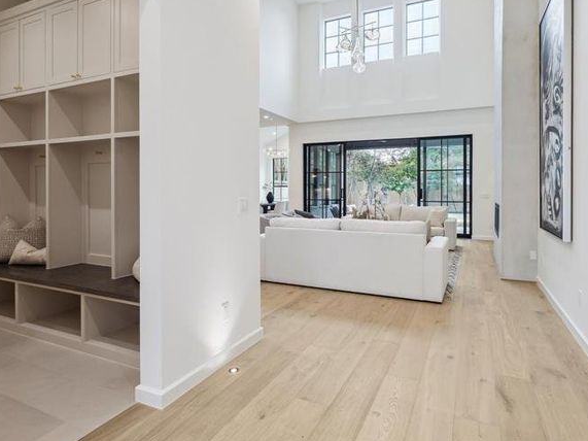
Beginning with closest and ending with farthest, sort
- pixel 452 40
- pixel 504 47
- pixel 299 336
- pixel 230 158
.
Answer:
pixel 230 158
pixel 299 336
pixel 504 47
pixel 452 40

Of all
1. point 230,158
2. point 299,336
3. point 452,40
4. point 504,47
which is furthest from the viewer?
point 452,40

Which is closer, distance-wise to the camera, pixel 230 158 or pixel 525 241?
pixel 230 158

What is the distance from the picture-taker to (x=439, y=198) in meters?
8.96

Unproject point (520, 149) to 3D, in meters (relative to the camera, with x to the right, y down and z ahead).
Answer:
(2.72, -0.85, 4.30)

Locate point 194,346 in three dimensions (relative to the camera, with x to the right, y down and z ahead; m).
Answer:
(-0.58, 0.73, 2.25)

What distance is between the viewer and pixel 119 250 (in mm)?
2789

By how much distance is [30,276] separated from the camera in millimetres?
2871

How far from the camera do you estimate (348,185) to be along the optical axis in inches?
387

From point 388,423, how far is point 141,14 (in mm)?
2444

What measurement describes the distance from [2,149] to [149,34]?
2.54 meters

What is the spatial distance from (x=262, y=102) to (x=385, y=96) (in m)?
3.20

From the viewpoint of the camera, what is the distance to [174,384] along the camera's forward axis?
6.91ft

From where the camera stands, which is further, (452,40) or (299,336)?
(452,40)

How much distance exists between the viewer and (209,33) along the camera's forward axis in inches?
88.7

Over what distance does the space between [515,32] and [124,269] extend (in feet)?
15.7

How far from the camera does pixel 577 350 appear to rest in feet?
8.54

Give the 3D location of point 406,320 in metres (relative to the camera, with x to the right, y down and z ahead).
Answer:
(0.99, 0.86, 3.27)

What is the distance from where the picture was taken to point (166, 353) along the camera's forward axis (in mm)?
2052

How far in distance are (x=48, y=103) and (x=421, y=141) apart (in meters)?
7.87

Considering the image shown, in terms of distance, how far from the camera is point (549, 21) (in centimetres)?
330

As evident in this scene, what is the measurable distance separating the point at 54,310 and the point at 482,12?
9506 mm

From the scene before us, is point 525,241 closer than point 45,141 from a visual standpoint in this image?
No
